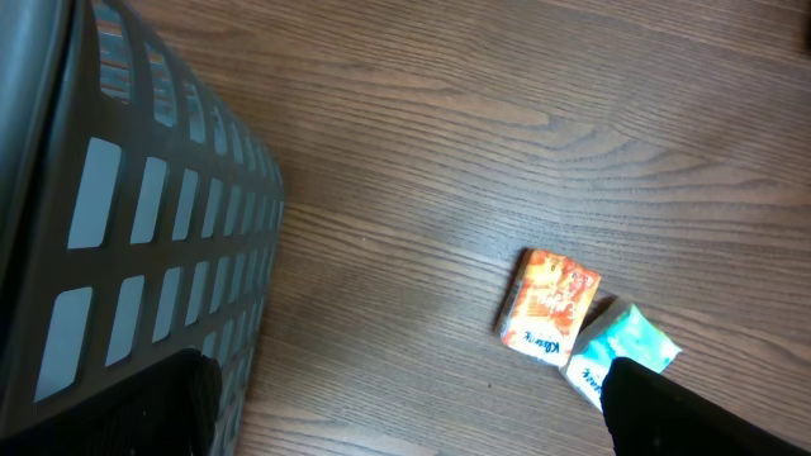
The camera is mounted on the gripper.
<question>To have my jaws aim straight at the black slotted basket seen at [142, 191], which way in my camera view: up or down?</question>
<answer>up</answer>
<question>What is the fingertip distance to the orange pack? Report lengths in cm. Number only.</question>
<answer>23.5</answer>
<question>How much more must the gripper move forward for its fingers to be level with the black slotted basket? Report lengths in cm. Number only.</question>
<answer>4.2</answer>
<question>Left or right: where is the black slotted basket relative to the jaws?</question>
<answer>left</answer>
